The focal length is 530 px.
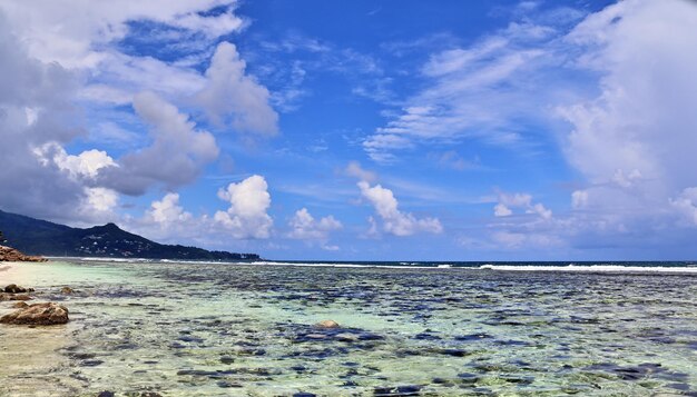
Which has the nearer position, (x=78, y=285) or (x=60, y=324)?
(x=60, y=324)

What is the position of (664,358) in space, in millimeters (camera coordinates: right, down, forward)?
(9227, 4687, 15438)

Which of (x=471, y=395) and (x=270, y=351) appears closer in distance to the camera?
(x=471, y=395)

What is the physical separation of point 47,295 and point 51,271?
149ft

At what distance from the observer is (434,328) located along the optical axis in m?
21.5

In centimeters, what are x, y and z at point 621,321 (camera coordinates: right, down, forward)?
(1252, 566, 2419)

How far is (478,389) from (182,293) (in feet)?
107

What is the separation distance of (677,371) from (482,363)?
15.9 feet

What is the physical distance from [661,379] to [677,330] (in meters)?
10.2

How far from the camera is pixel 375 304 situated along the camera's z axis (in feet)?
107

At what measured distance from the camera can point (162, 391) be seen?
1134 centimetres

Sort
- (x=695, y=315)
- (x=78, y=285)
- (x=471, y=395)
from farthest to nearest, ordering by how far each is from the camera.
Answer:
(x=78, y=285)
(x=695, y=315)
(x=471, y=395)

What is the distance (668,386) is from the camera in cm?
1211

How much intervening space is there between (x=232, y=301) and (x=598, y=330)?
2107cm

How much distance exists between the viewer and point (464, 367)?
1416cm

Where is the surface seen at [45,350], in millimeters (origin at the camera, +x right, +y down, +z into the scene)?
(-8883, 4466, 15461)

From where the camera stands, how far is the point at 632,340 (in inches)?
740

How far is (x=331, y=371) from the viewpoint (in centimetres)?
1355

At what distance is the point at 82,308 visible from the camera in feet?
89.7

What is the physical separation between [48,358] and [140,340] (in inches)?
139

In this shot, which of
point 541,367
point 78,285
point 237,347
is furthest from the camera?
point 78,285

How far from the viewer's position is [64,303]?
3006 centimetres

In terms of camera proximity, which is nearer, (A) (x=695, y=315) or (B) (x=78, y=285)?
(A) (x=695, y=315)
